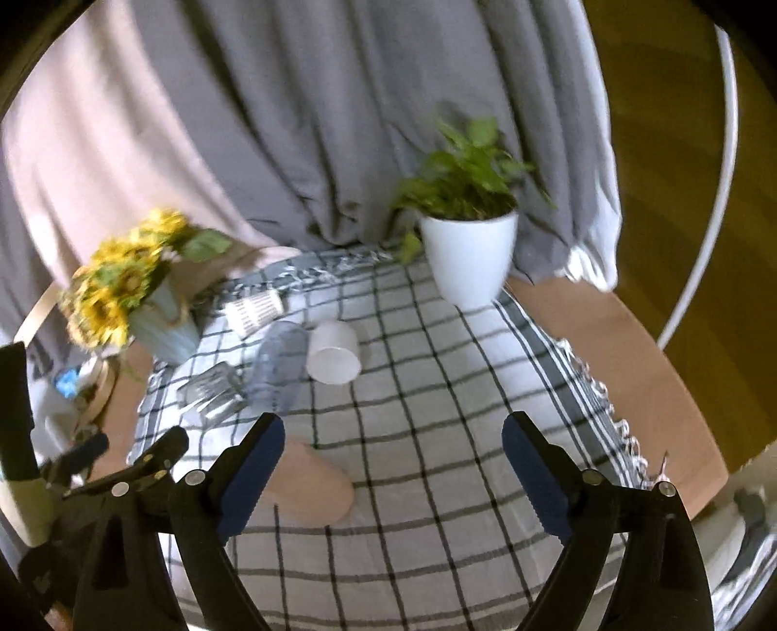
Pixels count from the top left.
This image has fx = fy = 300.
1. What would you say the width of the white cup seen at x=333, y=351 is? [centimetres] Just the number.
6.2
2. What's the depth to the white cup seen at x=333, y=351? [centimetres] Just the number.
36.2
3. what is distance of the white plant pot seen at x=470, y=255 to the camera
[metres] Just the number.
0.378
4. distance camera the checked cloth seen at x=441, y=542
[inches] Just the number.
9.4
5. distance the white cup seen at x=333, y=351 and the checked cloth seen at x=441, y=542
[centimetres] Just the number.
25.1
